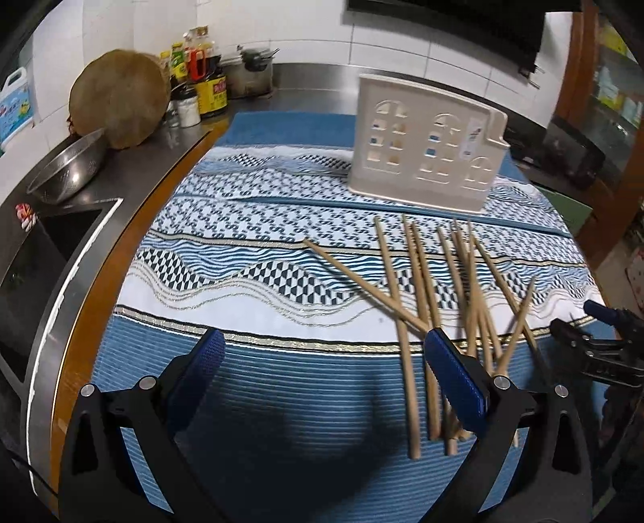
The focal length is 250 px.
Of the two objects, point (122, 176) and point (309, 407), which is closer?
point (309, 407)

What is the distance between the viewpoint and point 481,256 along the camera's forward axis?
0.818 ft

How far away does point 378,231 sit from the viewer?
25.8 centimetres

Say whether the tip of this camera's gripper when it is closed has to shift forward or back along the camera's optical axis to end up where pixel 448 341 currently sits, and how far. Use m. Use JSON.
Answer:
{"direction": "back", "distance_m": 0.037}

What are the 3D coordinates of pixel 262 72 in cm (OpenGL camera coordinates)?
(-21.5, 64.3, -65.2)

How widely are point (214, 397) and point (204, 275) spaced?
0.364 feet

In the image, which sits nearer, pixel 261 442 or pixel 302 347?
pixel 261 442

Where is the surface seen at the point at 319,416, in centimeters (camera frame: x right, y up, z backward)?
(-0.4, -10.6, -14.4)

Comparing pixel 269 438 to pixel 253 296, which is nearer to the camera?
pixel 269 438

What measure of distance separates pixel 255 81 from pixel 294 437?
93.0cm

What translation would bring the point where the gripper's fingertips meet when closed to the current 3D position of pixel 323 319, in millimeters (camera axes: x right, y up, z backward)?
(-1, -12, -62)

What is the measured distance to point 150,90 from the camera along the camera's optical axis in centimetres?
37.4

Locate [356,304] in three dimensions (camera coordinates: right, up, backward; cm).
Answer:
(2.6, -3.7, -20.3)

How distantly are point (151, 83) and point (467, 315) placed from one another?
0.727 m

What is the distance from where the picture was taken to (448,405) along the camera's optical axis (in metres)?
0.144

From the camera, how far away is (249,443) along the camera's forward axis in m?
0.127

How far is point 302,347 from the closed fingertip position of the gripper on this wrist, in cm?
5.7

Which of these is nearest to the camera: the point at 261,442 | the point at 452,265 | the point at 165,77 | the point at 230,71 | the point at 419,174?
the point at 261,442

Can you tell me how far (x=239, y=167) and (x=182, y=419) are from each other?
34.1cm

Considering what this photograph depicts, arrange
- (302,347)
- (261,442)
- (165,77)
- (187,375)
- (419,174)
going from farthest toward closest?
(165,77) → (419,174) → (302,347) → (261,442) → (187,375)

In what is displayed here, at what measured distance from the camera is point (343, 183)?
312 millimetres

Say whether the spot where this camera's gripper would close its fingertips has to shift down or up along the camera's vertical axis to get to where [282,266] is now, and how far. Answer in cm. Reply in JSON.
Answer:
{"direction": "up", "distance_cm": 2.9}

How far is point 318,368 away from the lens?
167mm

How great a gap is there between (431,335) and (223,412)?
0.472ft

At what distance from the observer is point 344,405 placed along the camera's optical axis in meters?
0.150

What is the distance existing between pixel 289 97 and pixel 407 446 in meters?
0.933

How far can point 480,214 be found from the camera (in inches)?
11.51
